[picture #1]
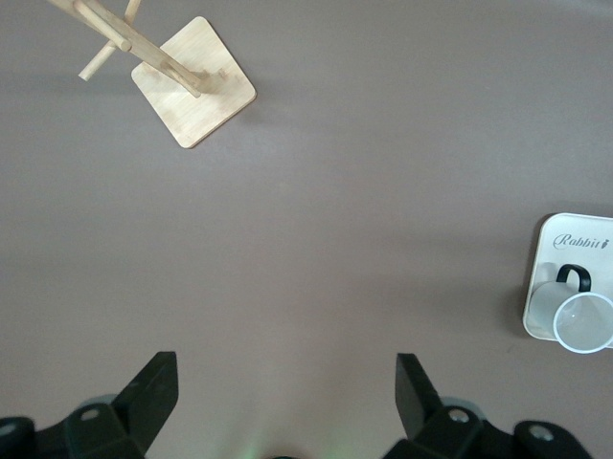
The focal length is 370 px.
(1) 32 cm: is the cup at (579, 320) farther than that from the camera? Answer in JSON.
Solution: {"result": true}
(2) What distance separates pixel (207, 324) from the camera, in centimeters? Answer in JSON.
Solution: {"result_cm": 69.0}
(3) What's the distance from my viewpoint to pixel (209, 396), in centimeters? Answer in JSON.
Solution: {"result_cm": 70.9}
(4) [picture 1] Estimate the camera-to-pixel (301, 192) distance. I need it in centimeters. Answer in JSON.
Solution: {"result_cm": 64.6}
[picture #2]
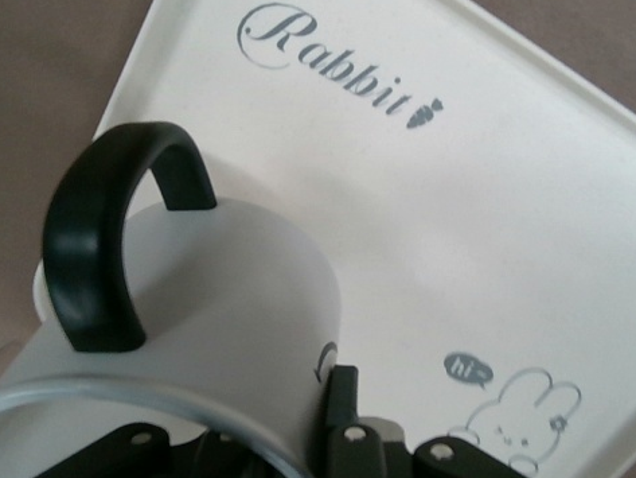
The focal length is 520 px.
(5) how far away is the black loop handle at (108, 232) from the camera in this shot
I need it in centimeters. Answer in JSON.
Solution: {"result_cm": 9.7}
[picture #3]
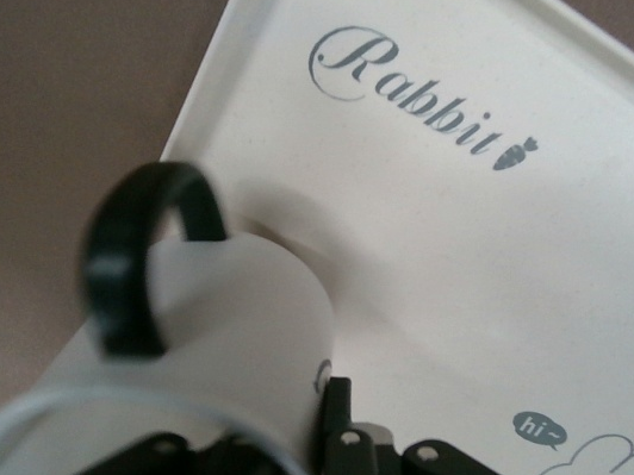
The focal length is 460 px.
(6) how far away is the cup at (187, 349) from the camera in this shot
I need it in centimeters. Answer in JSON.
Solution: {"result_cm": 11.3}
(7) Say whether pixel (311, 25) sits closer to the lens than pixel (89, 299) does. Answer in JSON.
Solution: {"result": false}
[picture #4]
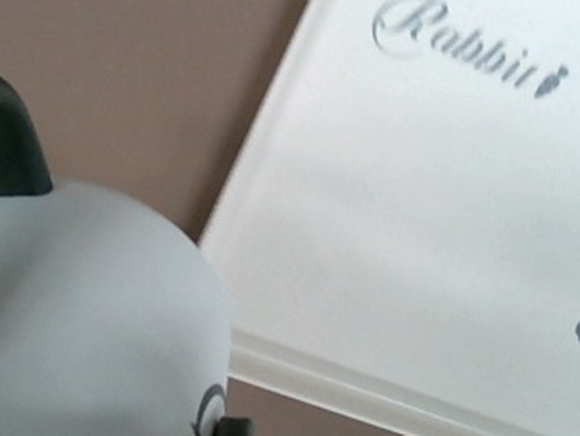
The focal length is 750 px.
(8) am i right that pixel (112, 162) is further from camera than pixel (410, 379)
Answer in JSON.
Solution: {"result": false}
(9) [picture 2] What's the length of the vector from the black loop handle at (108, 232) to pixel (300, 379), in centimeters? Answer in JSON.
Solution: {"result_cm": 5.6}
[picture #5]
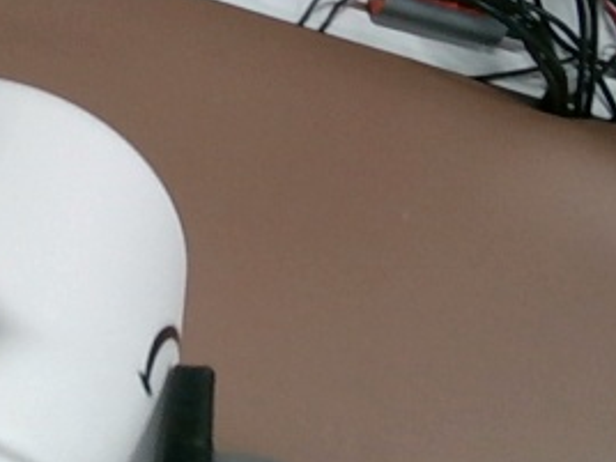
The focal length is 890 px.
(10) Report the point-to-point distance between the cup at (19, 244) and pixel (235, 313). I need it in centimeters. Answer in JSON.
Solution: {"result_cm": 36.2}
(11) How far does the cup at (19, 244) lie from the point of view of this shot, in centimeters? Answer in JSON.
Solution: {"result_cm": 12.5}
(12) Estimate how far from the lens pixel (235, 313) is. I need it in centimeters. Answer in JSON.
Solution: {"result_cm": 48.5}
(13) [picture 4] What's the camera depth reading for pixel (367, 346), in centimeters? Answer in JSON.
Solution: {"result_cm": 35.3}
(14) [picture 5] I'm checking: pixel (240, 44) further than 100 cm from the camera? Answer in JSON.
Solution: {"result": false}
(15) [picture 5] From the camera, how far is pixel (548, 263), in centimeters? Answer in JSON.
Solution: {"result_cm": 58.2}
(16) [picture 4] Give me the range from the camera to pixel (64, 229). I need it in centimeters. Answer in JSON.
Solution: {"result_cm": 14.0}
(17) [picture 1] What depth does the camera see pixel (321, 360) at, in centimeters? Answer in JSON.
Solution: {"result_cm": 68.3}
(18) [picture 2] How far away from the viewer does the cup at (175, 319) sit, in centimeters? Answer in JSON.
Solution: {"result_cm": 11.7}
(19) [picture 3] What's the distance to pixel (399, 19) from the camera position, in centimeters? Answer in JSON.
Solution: {"result_cm": 15.7}
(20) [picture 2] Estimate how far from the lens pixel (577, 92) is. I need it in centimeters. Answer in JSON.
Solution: {"result_cm": 20.8}
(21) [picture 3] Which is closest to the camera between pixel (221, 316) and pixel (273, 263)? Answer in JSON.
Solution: {"result": "pixel (221, 316)"}
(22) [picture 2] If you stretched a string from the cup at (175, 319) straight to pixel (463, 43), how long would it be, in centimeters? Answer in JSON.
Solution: {"result_cm": 15.7}
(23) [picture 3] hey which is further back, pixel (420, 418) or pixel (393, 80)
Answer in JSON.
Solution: {"result": "pixel (420, 418)"}
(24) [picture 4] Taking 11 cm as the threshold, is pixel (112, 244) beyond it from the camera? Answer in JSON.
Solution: {"result": true}
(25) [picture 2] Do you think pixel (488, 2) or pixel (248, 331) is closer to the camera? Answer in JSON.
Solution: {"result": "pixel (248, 331)"}
